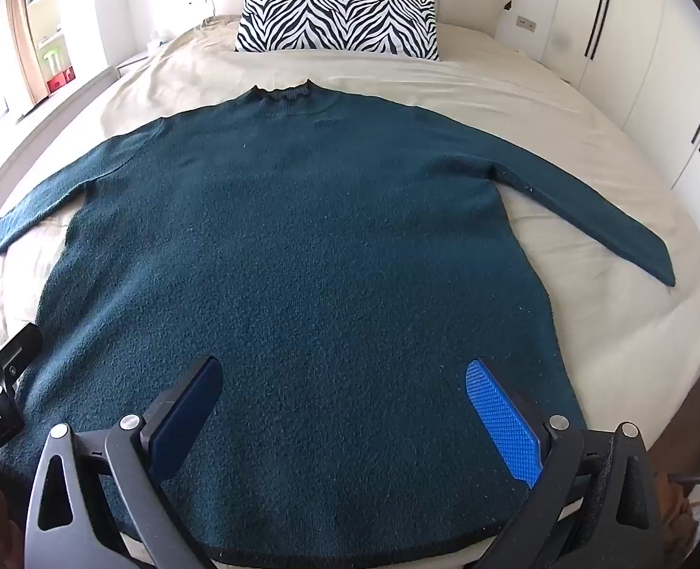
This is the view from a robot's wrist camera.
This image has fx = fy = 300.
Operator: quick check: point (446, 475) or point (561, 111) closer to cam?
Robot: The closer one is point (446, 475).
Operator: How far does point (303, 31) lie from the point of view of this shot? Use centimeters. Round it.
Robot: 59 centimetres, roughly.
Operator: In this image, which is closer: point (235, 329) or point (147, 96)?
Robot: point (235, 329)
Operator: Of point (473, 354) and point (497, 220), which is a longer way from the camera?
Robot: Point (497, 220) is further.
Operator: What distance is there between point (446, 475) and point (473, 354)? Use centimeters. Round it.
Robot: Around 9 centimetres.
